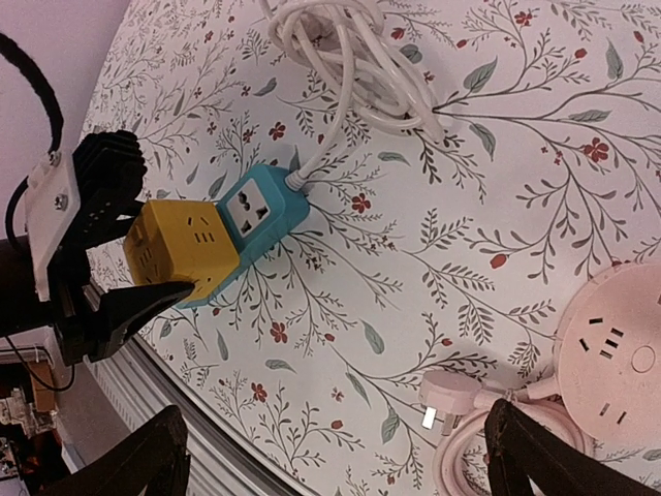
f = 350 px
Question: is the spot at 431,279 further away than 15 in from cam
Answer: nope

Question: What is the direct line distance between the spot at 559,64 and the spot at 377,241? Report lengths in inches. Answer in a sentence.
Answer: The distance from the spot at 559,64 to the spot at 377,241 is 6.9 in.

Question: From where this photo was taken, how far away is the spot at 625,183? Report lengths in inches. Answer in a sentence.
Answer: The spot at 625,183 sits 6.2 in from the camera.

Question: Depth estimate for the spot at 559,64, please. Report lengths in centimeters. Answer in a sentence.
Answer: The spot at 559,64 lies at roughly 17.6 cm from the camera.

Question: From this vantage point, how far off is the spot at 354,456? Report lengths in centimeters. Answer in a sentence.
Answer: Measured from the camera, the spot at 354,456 is 23.9 cm away.

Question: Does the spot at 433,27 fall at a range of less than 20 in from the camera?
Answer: yep

